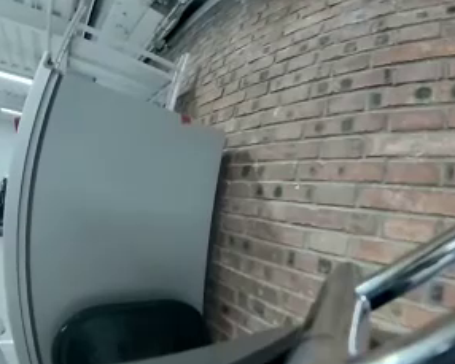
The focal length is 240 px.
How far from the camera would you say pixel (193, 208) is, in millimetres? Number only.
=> 749
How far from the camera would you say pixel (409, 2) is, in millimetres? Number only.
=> 434
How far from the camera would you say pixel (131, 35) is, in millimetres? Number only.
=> 2139
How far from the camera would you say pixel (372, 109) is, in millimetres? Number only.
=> 473
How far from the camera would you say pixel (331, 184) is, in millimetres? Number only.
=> 528
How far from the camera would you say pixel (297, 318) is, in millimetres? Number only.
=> 533
